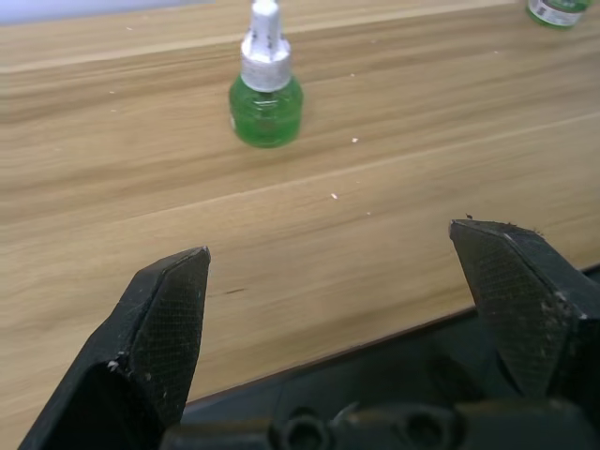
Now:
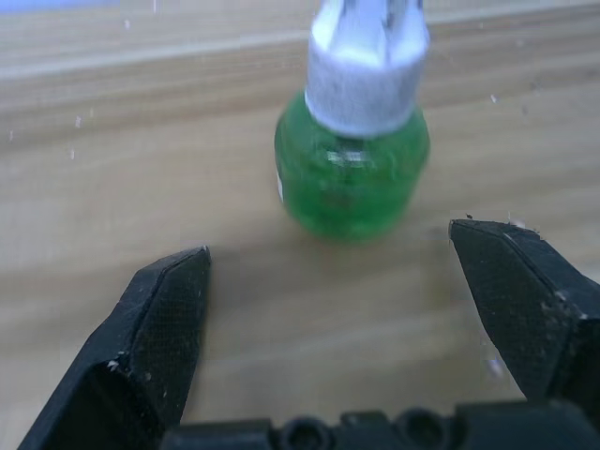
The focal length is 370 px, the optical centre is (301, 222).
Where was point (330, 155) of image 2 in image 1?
[255, 101]
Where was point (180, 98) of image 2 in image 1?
[171, 77]
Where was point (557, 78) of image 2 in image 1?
[390, 62]
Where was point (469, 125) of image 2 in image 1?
[336, 89]
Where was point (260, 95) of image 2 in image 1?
[219, 74]
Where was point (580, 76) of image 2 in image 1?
[403, 61]
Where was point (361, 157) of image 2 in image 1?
[268, 101]
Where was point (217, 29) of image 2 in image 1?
[188, 33]
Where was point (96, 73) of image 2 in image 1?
[116, 62]
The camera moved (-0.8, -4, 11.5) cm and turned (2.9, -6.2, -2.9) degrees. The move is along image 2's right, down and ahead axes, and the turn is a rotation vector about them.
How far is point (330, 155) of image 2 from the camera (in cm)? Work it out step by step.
In image 1: (255, 101)
Lens distortion: small
Without the rotation = (255, 101) rotated by (-2.9, 6.2, 2.9) degrees = (301, 121)
Disparity in y = 121 - 155 = -34 px
Pixels from centre = 121 - 222 = -101 px
Depth = (focal length * move down - pixels from centre * move ahead) / disparity = (370 * (-4) - (-101) * 11.5) / (-34) = (-1480 - (-1161.5)) / (-34) = -318.5 / (-34) = 9.4 cm
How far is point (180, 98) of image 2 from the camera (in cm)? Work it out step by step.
In image 1: (171, 77)
Lens distortion: small
Without the rotation = (171, 77) rotated by (-2.9, 6.2, 2.9) degrees = (223, 97)
Disparity in x = 223 - 180 = 43 px
Pixels from centre = 223 - 301 = -78 px
Depth = (focal length * move right - pixels from centre * move ahead) / disparity = (370 * (-0.8) - (-78) * 11.5) / 43 = (-296 - (-897)) / 43 = 601 / 43 = 14.0 cm
